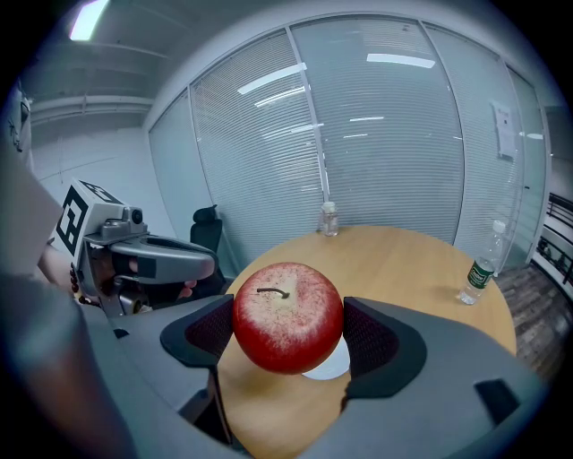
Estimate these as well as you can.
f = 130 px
<question>Is the red apple at pixel 289,316 nearer than 0.04 m to the camera or not? Answer in JSON.</question>
<answer>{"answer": false}</answer>
<question>I want to know how far point 310,207 is from the camera. In m, please. Answer in JSON.</question>
<answer>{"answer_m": 0.925}</answer>
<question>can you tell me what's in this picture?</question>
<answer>a gripper holds a red apple over a round wooden table with two bottles on it, in a room with glass walls and blinds.</answer>
<question>Need depth of point 207,162 from the camera. In m, please. Answer in JSON.</question>
<answer>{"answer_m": 1.007}</answer>
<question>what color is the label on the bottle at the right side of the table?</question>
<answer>green</answer>
<question>Which is more close to camera, point 395,218 or point 172,156? Answer in JSON.</question>
<answer>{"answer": "point 395,218"}</answer>
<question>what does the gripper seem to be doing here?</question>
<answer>picking up or placing a fruit</answer>
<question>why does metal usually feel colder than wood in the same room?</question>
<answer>metal conducts heat away from your hand faster than wood does.</answer>
